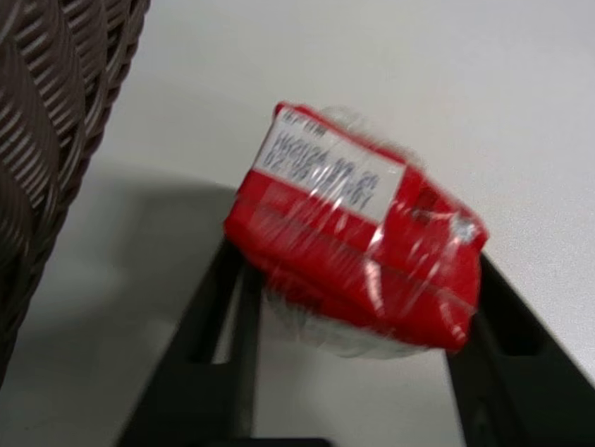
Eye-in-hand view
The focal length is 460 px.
Is the milk carton located at column 352, row 227 nearer than 20 centimetres to the camera or not? Yes or no?
Yes

Of the spot at column 577, row 306 and the spot at column 550, row 8, which lies nearer to the camera?
The spot at column 577, row 306

From the camera, how far is the white table located at column 559, row 120?
18.9 centimetres

Tell me how far into the scene the spot at column 543, row 86 sits, measured from the camera.
19.2 centimetres

how much farther is the spot at column 283, row 381 compared to the spot at column 304, row 188
7.6 centimetres

